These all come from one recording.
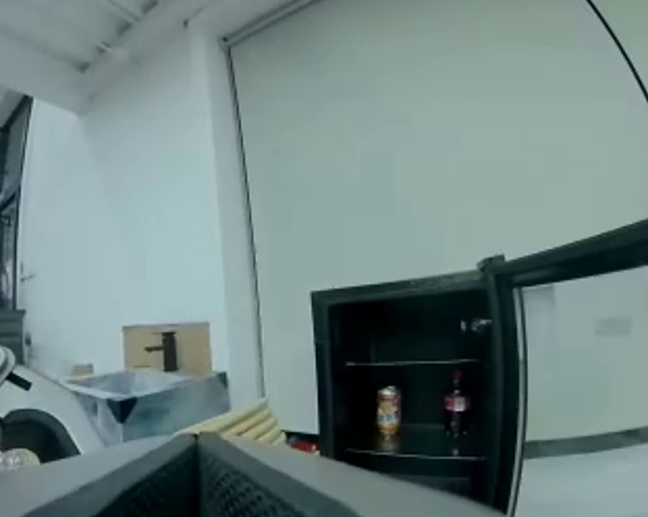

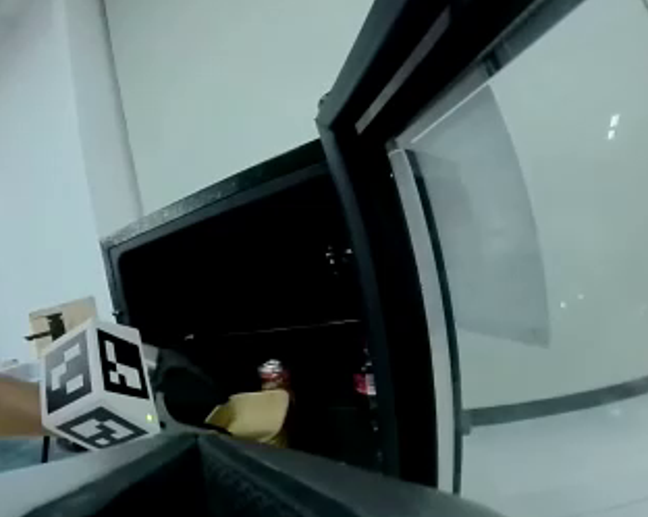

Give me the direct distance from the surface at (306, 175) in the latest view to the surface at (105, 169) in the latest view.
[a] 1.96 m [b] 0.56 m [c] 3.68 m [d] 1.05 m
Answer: d
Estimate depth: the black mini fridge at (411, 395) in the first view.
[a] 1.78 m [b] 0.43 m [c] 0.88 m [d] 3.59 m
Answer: c
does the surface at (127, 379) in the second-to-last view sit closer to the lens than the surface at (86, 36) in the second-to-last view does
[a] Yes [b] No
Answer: a
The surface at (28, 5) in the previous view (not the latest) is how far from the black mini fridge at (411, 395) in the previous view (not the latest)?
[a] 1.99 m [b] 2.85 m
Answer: b
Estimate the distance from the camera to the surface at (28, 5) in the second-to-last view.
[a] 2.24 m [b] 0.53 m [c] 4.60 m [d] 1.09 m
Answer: d
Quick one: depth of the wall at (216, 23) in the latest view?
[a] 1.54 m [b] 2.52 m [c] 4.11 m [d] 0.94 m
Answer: d
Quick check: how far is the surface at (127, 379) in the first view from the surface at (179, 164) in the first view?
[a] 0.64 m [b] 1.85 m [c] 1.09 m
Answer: c
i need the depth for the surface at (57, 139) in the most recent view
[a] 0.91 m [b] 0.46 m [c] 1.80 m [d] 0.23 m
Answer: a
